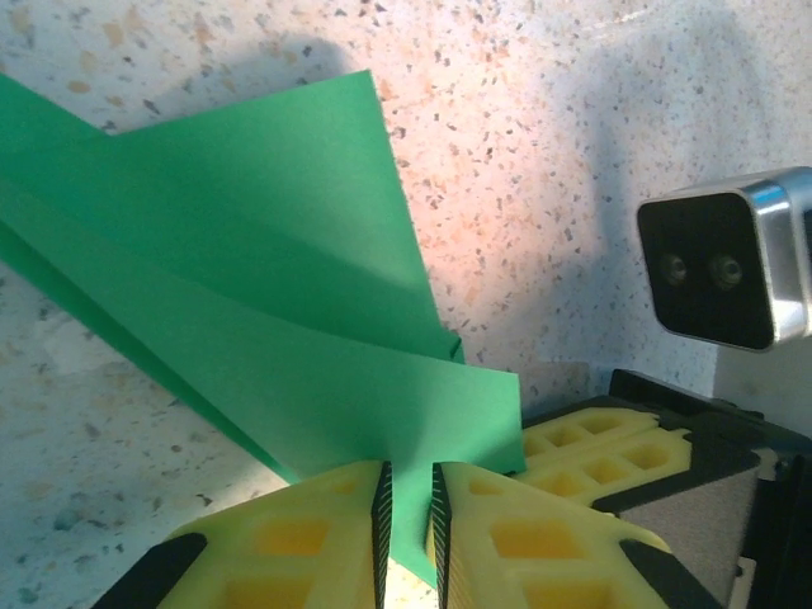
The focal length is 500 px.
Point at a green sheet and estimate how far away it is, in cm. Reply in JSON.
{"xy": [232, 244], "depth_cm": 8.7}
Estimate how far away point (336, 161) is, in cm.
9.6
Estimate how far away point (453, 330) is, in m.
0.131
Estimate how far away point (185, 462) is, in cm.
9.0
